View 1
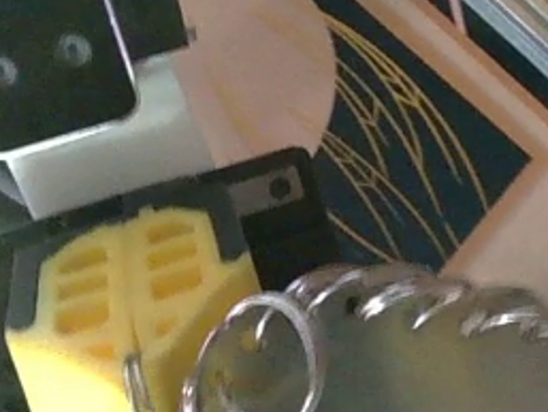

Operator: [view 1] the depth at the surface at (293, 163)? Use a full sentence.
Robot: The camera sees the surface at (293, 163) at a depth of 9.2 inches.
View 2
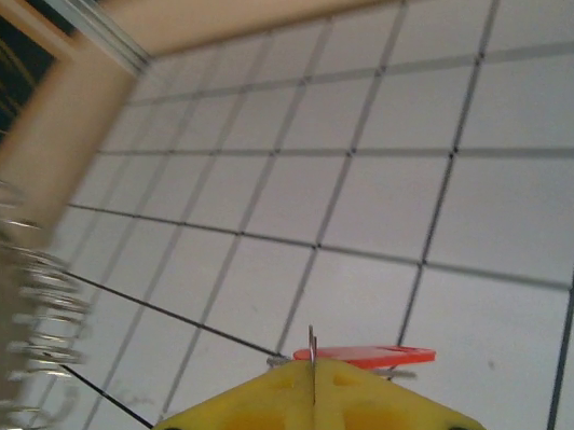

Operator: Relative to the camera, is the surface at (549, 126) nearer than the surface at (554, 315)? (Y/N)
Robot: N.
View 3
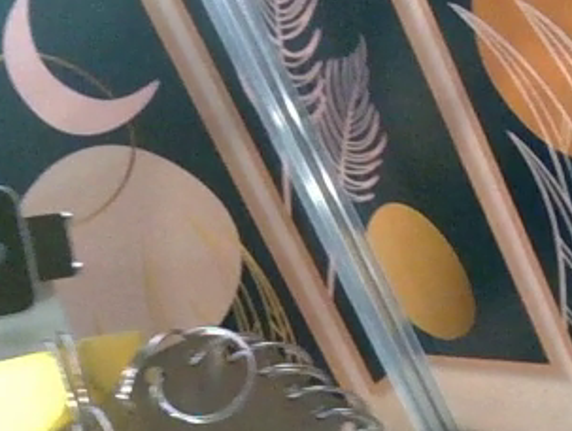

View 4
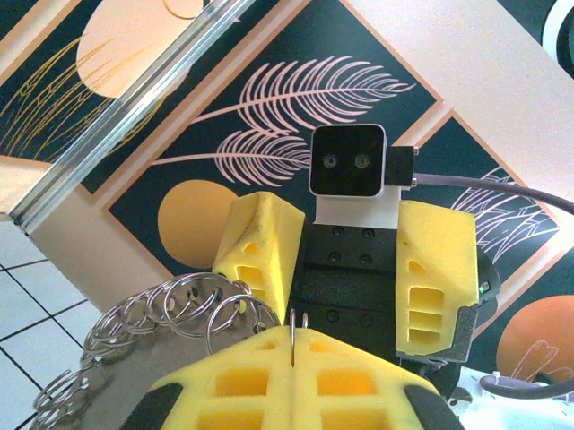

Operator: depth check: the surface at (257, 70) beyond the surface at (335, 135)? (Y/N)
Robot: Y.
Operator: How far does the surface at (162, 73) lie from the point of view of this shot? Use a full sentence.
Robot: The distance from the camera to the surface at (162, 73) is 26.0 inches.
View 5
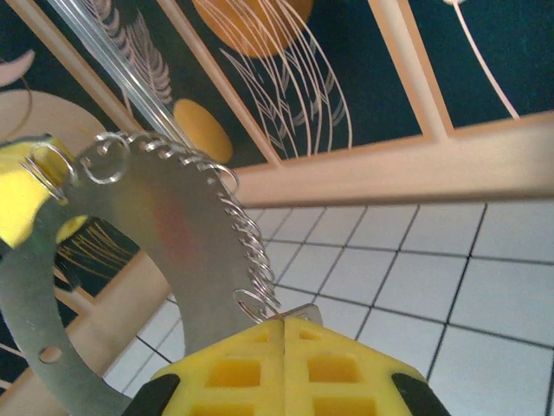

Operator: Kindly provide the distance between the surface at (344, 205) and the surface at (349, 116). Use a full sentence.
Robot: The distance from the surface at (344, 205) to the surface at (349, 116) is 7.7 inches.
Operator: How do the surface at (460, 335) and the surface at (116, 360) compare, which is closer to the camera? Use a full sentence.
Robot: Of the surface at (460, 335) and the surface at (116, 360), the shallower in depth is the surface at (460, 335).
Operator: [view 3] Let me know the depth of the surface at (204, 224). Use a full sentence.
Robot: Measured from the camera, the surface at (204, 224) is 34.3 inches away.
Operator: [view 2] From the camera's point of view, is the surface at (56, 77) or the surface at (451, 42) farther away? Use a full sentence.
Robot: Between the surface at (451, 42) and the surface at (56, 77), the greater distance from the camera belongs to the surface at (56, 77).
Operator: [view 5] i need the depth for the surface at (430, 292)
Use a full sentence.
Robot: The surface at (430, 292) appears at a camera distance of 17.0 inches.
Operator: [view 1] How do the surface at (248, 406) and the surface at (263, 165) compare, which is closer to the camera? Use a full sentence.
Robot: Comparing the surface at (248, 406) and the surface at (263, 165), the smaller distance from the camera belongs to the surface at (248, 406).
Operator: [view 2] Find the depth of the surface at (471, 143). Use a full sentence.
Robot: The surface at (471, 143) lies at roughly 13.5 inches from the camera.
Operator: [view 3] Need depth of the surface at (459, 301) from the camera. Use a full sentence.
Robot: The camera depth at the surface at (459, 301) is 32.5 inches.
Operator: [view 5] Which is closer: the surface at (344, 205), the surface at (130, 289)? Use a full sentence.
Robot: Comparing the surface at (344, 205) with the surface at (130, 289), the nearer to the camera is the surface at (344, 205).
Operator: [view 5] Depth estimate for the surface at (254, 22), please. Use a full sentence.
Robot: The surface at (254, 22) is at a depth of 20.4 inches.
